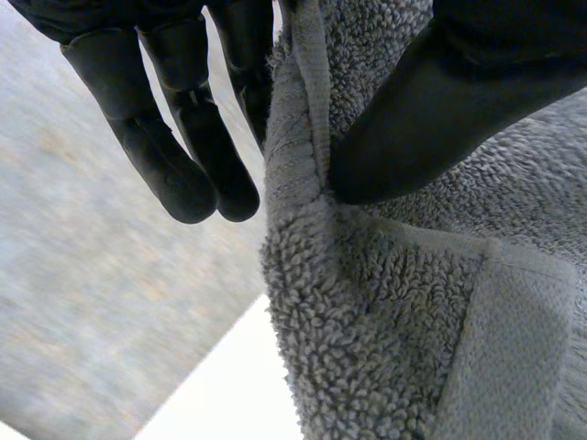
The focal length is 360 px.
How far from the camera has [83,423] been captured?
54.3cm

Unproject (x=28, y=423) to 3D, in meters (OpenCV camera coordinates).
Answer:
(-0.383, 0.290, 0.516)

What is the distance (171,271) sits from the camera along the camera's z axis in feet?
1.94

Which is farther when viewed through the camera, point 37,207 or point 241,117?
point 241,117

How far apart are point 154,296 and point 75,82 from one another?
1.146 ft

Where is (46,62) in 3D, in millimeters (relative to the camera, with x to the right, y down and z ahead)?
(-362, -234, 520)

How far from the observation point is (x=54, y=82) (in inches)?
20.64

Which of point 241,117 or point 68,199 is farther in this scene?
point 241,117

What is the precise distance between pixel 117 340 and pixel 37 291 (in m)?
0.14

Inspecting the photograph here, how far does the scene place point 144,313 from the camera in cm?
57.4

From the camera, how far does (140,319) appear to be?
22.54 inches

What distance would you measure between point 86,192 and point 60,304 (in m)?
0.17

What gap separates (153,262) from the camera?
57.9 cm

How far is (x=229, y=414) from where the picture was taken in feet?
1.46

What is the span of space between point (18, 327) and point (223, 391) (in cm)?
30.9

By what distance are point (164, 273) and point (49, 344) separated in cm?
18.7

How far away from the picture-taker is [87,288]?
0.54m

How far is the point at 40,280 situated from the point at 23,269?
0.091 ft

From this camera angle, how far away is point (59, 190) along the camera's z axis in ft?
1.73

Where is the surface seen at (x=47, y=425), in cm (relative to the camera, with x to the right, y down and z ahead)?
(-36.3, 29.8, 52.4)
